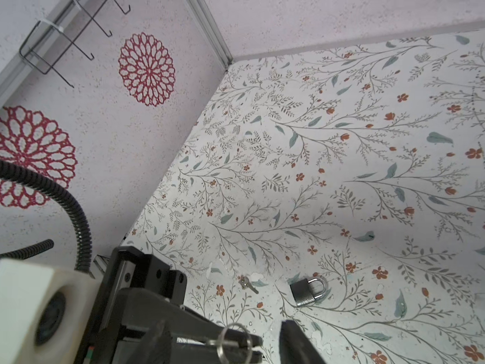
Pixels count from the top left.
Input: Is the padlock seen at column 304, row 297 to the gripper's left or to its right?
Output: Right, no doubt.
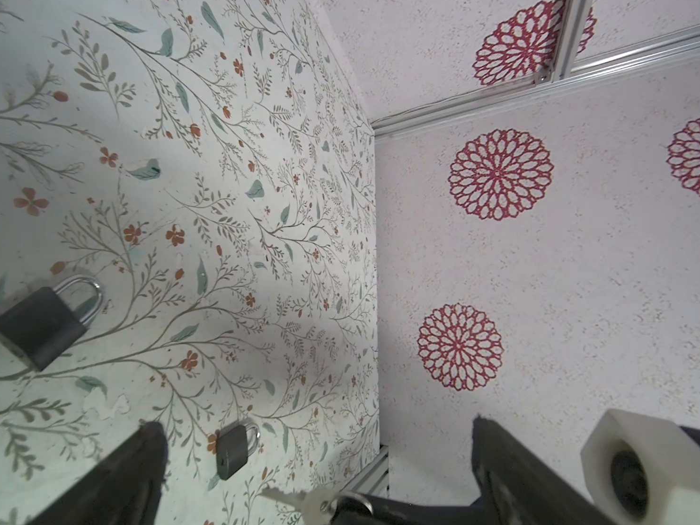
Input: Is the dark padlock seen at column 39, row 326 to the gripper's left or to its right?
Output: Left, no doubt.
